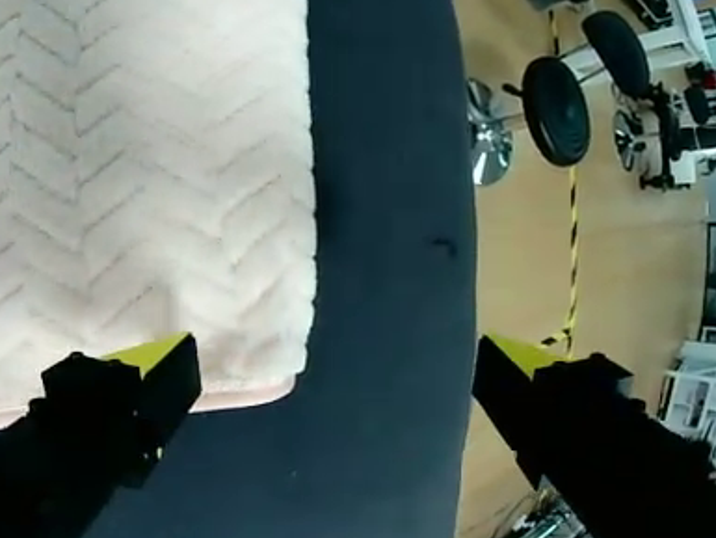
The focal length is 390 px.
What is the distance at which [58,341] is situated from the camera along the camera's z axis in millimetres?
104

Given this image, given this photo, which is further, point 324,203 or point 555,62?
point 555,62

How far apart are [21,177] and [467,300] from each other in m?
0.225

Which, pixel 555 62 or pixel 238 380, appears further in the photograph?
pixel 555 62

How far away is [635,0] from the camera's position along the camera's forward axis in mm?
1783

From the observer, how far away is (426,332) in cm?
21.1

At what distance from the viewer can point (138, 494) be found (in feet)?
0.474

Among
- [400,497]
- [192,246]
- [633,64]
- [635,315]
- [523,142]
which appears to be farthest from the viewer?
[635,315]

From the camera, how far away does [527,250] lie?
135.5 cm

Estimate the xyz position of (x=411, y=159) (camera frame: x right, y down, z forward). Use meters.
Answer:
(0.028, -0.056, 0.193)

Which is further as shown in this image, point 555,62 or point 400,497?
point 555,62

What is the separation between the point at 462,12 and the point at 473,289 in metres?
1.287

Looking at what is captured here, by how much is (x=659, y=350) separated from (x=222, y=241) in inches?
130.86

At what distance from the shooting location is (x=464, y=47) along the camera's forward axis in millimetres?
1122

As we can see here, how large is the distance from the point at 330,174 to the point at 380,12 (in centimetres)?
9.5

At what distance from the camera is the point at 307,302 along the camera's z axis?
0.506 ft

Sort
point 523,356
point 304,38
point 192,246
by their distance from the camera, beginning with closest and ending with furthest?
point 523,356 < point 192,246 < point 304,38

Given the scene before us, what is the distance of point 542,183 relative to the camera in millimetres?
1377

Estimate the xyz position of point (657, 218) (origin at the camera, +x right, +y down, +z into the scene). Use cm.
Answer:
(204.6, -24.7, 208.7)

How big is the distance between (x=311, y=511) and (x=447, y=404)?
10.2 centimetres

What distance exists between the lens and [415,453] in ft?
0.719

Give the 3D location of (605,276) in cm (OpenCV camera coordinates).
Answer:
(124.6, 8.3, 170.1)

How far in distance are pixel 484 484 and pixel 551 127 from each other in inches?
53.94
